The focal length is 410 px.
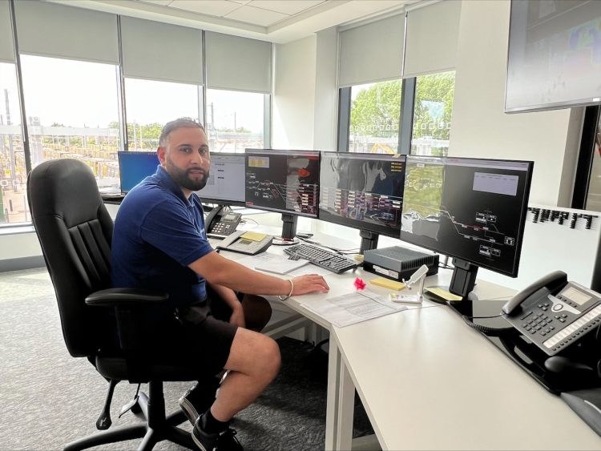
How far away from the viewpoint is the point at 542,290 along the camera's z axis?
1188 millimetres

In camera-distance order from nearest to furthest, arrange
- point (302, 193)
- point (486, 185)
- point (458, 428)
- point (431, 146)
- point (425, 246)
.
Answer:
point (458, 428) → point (486, 185) → point (425, 246) → point (302, 193) → point (431, 146)

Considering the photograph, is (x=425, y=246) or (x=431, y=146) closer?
(x=425, y=246)

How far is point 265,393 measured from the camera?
2162 mm

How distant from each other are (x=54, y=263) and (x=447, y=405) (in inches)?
50.5

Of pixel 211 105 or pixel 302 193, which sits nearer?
pixel 302 193

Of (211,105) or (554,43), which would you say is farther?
(211,105)

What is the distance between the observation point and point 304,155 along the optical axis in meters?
2.27

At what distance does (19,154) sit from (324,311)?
13.6 feet

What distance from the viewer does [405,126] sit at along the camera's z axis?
14.3 ft

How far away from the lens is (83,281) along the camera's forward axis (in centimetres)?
142

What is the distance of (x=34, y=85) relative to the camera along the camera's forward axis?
4141 mm

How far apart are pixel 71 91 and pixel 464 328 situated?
15.0 feet

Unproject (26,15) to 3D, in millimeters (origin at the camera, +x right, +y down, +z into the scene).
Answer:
(-2640, -2020, 3930)

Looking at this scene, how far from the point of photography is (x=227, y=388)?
1.48 m

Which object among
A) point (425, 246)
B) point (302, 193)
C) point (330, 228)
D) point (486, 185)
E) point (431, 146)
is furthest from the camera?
point (330, 228)

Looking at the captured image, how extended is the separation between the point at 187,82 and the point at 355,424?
433cm

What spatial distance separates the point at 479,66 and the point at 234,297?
2.46m

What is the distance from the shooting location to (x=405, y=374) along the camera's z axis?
3.34ft

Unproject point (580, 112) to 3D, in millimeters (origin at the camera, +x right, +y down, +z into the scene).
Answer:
(1683, -679, 2455)

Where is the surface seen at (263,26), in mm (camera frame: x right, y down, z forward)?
(-444, -2370, 4871)

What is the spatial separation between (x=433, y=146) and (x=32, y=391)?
148 inches

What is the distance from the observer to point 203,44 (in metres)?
4.95
